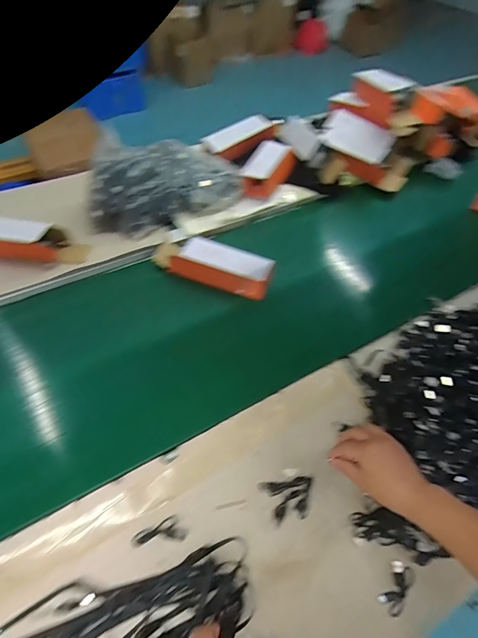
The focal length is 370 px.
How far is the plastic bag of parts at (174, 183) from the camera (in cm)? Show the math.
Endpoints: (88, 186), (241, 186)
True span ~ 35.0 cm
Apparent span = 241 - 88 = 153 px
Depth = focal length * true span / apparent span = 370 * 35.0 / 153 = 84.6 cm
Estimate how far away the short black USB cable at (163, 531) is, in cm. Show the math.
Endpoints: (133, 545), (179, 521)
True span ~ 6.9 cm
Apparent span = sqrt((179 - 133)**2 + (545 - 521)**2) = 52 px
Depth = focal length * true span / apparent span = 370 * 6.9 / 52 = 49.1 cm
